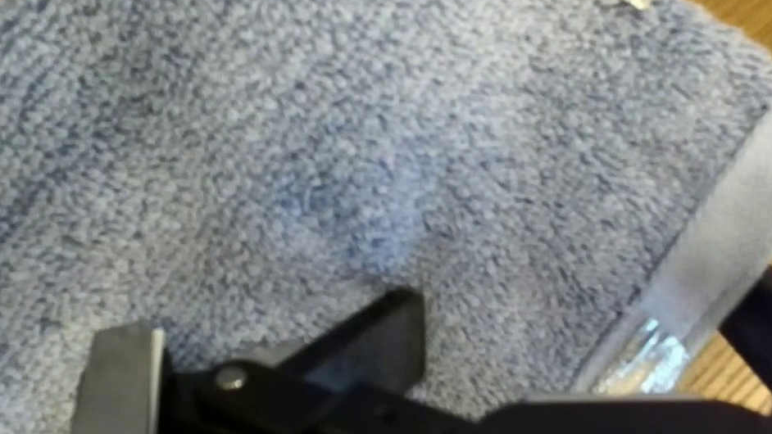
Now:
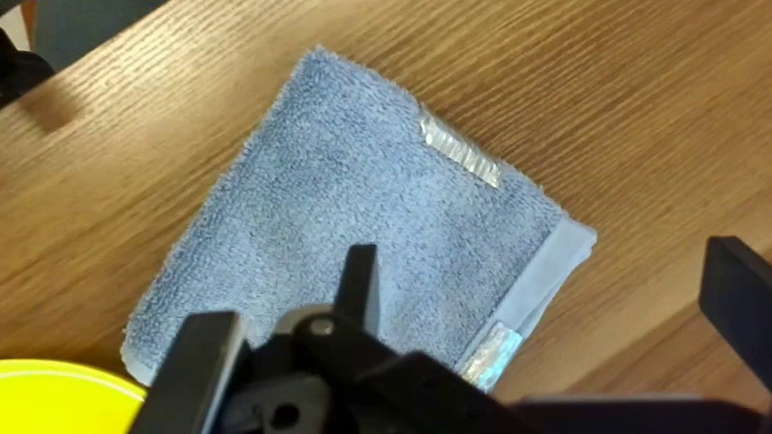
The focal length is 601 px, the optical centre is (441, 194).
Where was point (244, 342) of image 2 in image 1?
on the gripper
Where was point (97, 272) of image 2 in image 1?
out of view
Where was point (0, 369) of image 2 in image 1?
out of view
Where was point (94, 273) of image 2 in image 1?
out of view
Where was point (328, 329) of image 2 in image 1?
on the gripper
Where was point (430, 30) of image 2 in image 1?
out of view
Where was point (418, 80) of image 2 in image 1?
out of view
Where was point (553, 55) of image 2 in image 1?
out of view
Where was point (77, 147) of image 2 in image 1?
out of view
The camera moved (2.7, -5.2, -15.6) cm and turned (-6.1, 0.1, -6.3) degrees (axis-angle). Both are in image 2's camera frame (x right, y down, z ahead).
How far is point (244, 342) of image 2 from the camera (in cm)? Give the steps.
Match in image 1: it moves with the camera, so can't triangulate
Estimated depth ~ 10.9 cm
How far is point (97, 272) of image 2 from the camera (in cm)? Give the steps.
Match in image 1: out of view, so can't triangulate
Estimated depth ~ 28.4 cm
